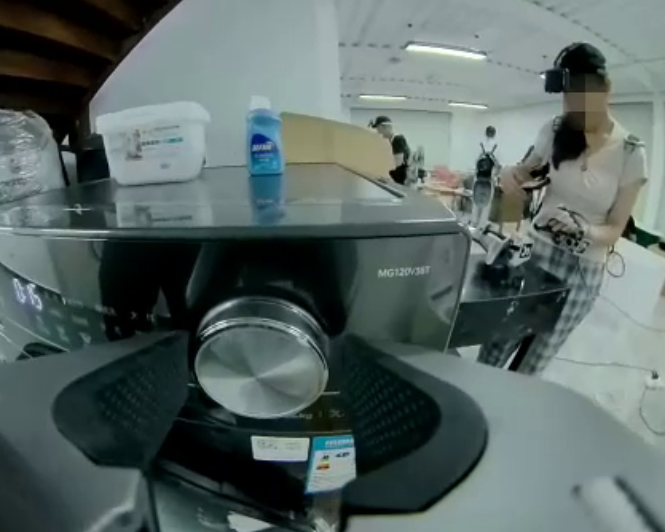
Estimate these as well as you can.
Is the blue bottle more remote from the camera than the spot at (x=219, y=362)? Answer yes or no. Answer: Yes
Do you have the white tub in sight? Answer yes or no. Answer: Yes
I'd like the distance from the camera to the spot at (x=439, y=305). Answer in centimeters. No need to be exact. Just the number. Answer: 12
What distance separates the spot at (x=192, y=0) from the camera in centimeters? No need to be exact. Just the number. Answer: 76
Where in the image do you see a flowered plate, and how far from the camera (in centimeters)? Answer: Flowered plate not visible
